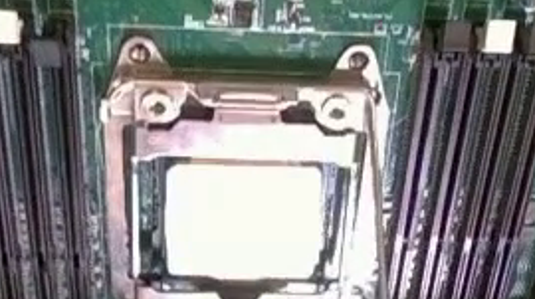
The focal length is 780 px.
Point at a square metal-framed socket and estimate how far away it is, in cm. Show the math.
Pixel: (244, 179)
Endpoints: (106, 182), (381, 194)
Apparent size = sqrt((381 - 106)^2 + (194 - 182)^2) = 275 px
Real size ≈ 7.7 cm
Distance from the camera = focal length * real size / apparent size = 780 * 7.7 / 275 = 21.8 cm
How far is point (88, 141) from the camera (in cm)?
21.1
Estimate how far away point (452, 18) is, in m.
0.20
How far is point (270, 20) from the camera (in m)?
0.20
